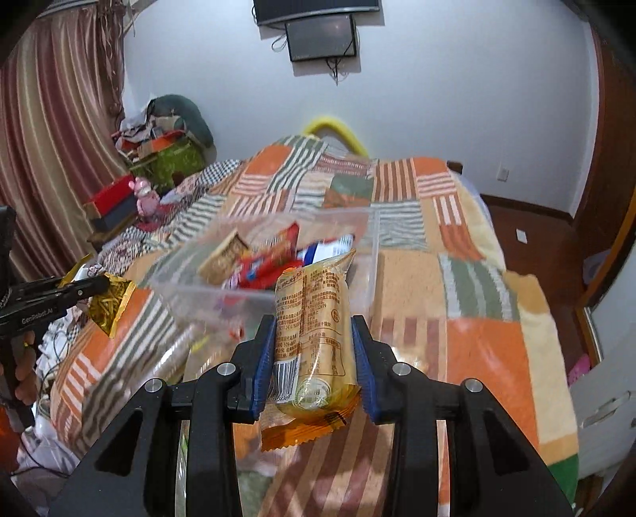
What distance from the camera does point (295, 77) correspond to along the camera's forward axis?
3.968ft

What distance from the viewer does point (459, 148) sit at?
1266 mm

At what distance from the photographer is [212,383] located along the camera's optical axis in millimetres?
67

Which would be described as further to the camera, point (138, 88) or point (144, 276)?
point (138, 88)

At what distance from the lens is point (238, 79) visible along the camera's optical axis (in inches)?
49.52

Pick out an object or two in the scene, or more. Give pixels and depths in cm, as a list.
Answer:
- orange wrapped cake packet [313, 330]: 9.7 cm

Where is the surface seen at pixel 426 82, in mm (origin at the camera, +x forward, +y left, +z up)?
(1040, -690, 1084)

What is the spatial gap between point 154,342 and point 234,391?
29.8 cm

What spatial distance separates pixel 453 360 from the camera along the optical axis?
191mm

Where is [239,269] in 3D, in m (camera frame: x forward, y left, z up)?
(0.266, 0.079, -0.006)

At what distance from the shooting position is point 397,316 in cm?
24.5

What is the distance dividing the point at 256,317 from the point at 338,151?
0.80 metres

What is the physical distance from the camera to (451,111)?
3.665 feet

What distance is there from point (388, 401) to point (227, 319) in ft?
0.71

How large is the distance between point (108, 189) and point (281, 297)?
123.2 centimetres

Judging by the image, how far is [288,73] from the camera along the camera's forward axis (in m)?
1.19

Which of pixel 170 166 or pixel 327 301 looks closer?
pixel 327 301

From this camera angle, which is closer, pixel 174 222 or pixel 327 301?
pixel 327 301
